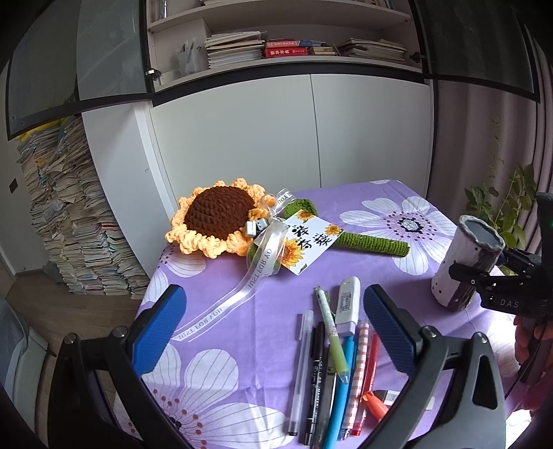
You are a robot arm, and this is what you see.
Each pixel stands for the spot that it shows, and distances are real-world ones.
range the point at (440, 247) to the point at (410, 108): 62.0 cm.
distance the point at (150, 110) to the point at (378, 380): 80.9 cm.
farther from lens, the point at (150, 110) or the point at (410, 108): The point at (410, 108).
